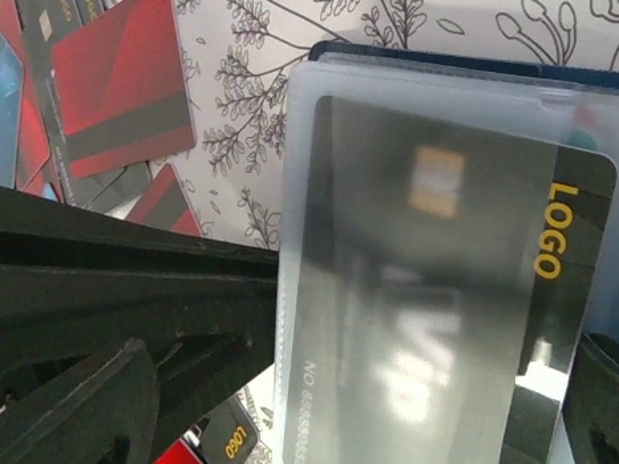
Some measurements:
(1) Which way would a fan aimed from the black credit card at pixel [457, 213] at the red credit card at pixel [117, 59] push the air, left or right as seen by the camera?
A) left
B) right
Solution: A
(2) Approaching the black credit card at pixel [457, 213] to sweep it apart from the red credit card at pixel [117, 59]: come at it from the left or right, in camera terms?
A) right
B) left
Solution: B
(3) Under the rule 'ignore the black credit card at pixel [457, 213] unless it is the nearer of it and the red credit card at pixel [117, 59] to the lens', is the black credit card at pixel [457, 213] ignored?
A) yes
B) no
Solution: B
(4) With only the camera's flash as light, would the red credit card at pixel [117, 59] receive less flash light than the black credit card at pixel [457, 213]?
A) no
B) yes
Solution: B
